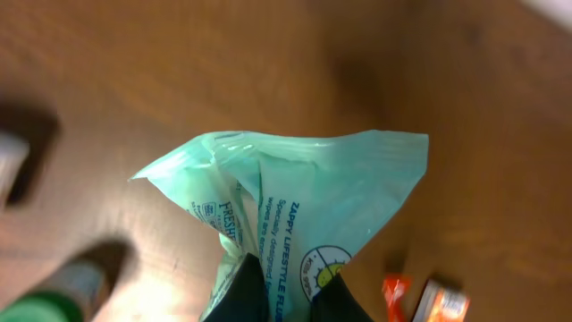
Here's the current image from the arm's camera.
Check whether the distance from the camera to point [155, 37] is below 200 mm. no
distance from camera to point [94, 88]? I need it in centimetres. 31.7 cm
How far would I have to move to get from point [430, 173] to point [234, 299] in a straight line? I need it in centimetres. 38.8 cm
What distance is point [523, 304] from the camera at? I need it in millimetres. 425 mm
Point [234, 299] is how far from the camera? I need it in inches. 2.4 in
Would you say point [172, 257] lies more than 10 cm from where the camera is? yes
